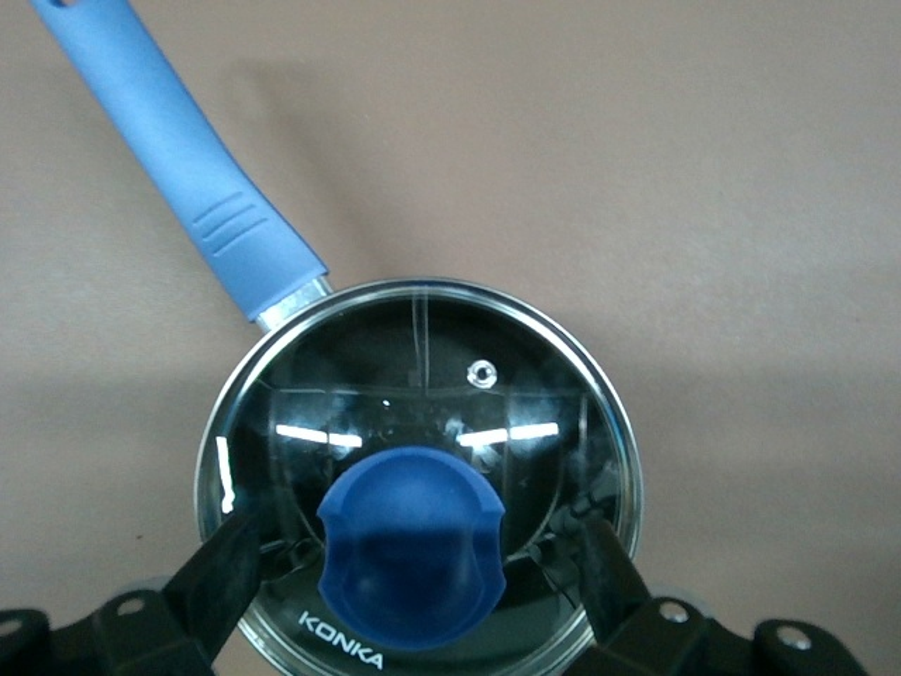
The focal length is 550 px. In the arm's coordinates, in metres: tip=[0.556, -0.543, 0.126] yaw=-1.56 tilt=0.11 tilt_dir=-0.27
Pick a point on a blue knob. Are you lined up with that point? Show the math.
Blue knob: at (408, 549)
Spot straight below the gripper: (420, 550)
Gap right in the picture ≈ -0.004 m
Gap up in the picture ≈ 0.000 m
Picture right, in the arm's axes = (cos(yaw), sin(yaw)) = (cos(-1.56), sin(-1.56)) = (0.011, -1.000)
Picture up, in the arm's axes = (-sin(yaw), cos(yaw)) = (1.000, 0.011)
Move = gap right · picture right + gap up · picture up = -0.004 · (0.011, -1.000) + 0.000 · (1.000, 0.011) = (0.000, 0.004) m
New position = tip + move = (0.556, -0.543) + (0.000, 0.004) = (0.556, -0.539) m
Length of the move = √(0.000² + 0.004²) = 0.004 m
Lined up (within 0.02 m)? 0.004 < 0.02, so yes
